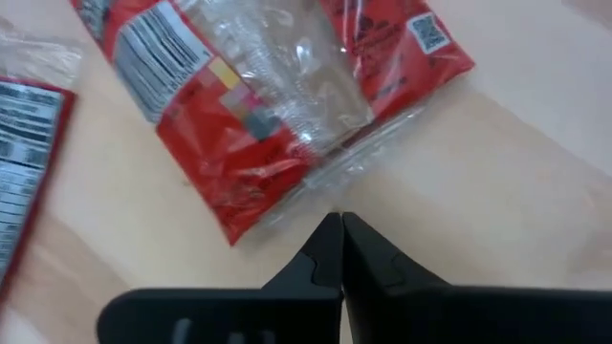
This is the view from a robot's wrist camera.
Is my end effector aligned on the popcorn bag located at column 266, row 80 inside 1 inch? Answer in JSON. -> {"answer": false}
